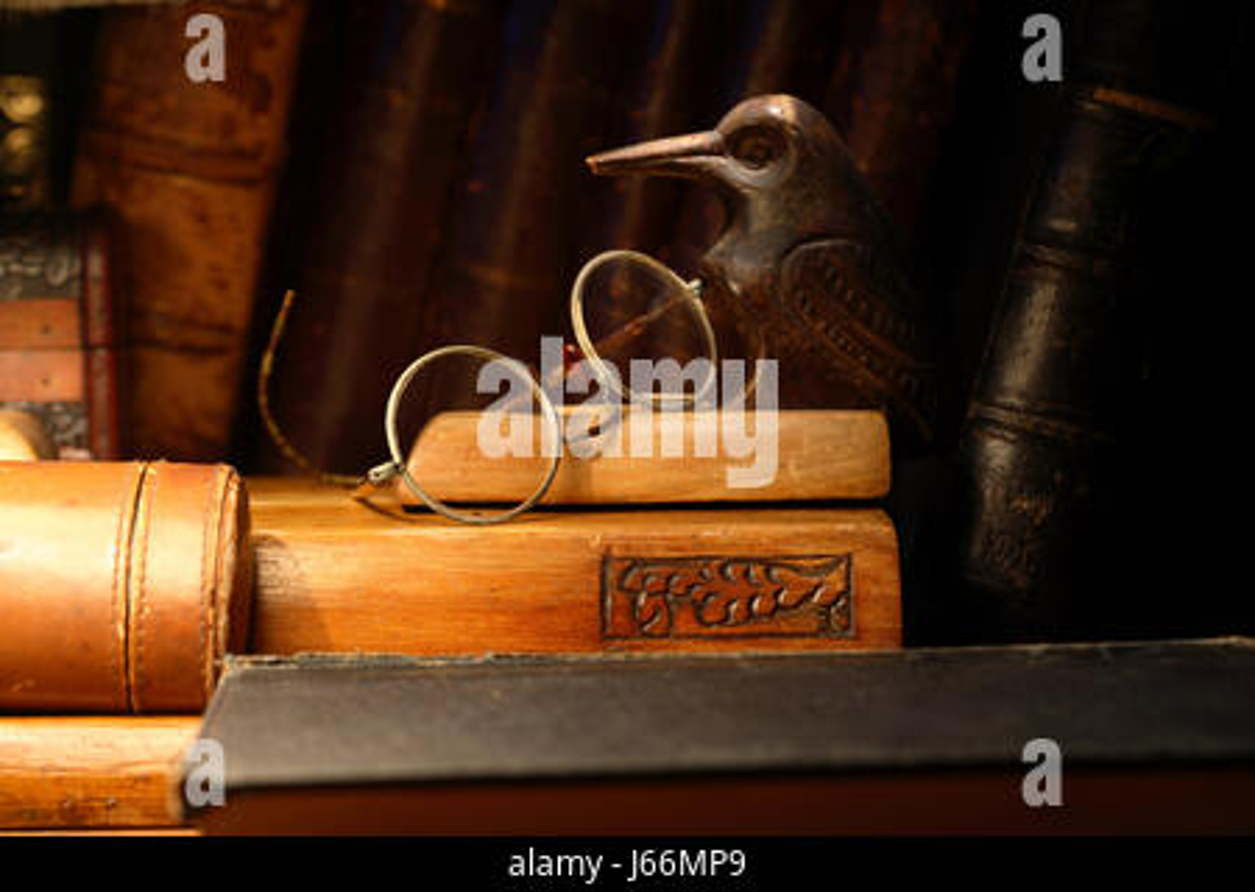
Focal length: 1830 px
- the carved wooden bird figurine at <804, 260>–the vintage eyeglasses at <603, 335> distance (inches): 3
- the vintage eyeglasses z-depth (inches): 18
